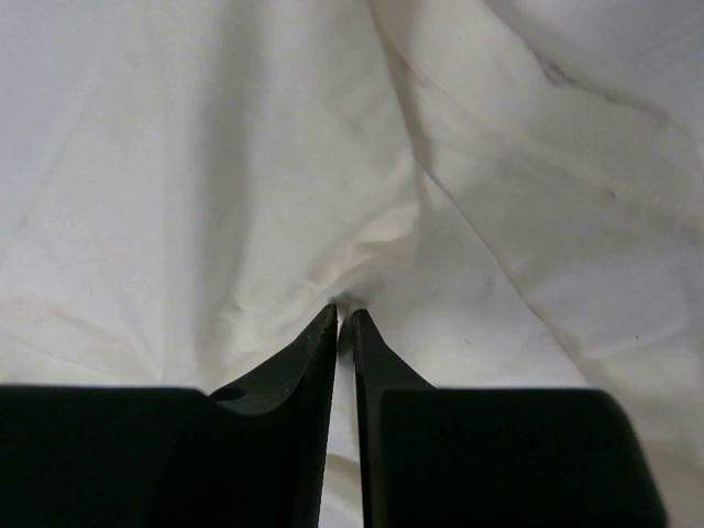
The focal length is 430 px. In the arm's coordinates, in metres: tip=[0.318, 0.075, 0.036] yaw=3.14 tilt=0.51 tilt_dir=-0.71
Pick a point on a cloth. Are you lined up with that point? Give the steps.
Cloth: at (267, 160)
Going straight down, the gripper lands at: (366, 286)
Error right in the picture ≈ -0.040 m
Error up in the picture ≈ 0.044 m
Picture right, in the arm's axes = (cos(yaw), sin(yaw)) = (cos(3.14), sin(3.14)) = (-1.000, 0.002)
Picture up, in the arm's axes = (-sin(yaw), cos(yaw)) = (-0.002, -1.000)
Move = error right * picture right + error up * picture up = -0.040 * (-1.000, 0.002) + 0.044 * (-0.002, -1.000) = (0.040, -0.044) m
New position = tip + move = (0.318, 0.075) + (0.040, -0.044) = (0.358, 0.031) m
Length of the move = sqrt(0.040^2 + (-0.044)^2) = 0.059 m
Lined up (within 0.02 m)? 0.059 >= 0.02, so no
